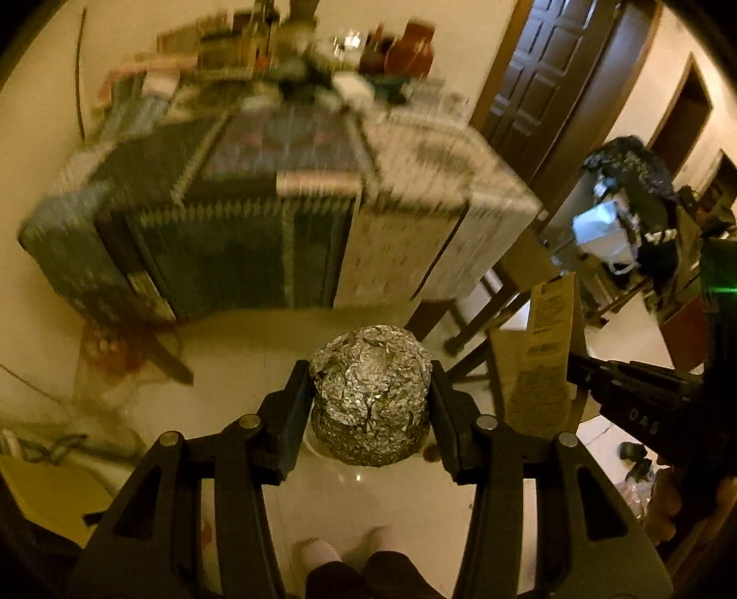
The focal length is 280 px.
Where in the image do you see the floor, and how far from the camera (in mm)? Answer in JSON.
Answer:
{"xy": [240, 350], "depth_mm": 873}

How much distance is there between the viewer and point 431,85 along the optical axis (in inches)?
19.95

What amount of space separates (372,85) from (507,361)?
66.5 cm

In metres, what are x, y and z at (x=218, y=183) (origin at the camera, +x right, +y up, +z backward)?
(-0.155, 0.117, -0.246)

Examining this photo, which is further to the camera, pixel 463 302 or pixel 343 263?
pixel 463 302

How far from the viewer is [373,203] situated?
0.940 feet

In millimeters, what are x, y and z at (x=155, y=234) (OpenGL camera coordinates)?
(-238, 69, -245)

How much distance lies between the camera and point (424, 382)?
4.12 inches

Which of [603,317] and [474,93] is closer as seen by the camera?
[474,93]

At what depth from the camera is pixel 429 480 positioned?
761mm

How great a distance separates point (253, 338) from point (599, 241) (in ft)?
5.150

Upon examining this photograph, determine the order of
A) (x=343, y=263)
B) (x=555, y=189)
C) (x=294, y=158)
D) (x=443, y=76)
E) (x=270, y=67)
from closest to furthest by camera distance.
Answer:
(x=294, y=158), (x=343, y=263), (x=270, y=67), (x=443, y=76), (x=555, y=189)

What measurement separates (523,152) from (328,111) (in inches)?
67.94

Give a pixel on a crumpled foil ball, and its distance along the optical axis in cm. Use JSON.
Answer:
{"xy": [371, 396], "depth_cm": 9.9}

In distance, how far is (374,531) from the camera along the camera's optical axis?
2.099ft

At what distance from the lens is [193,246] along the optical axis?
276 mm

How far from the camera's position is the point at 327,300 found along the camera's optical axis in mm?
426

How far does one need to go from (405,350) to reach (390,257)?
268 millimetres

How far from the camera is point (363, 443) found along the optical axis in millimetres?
96
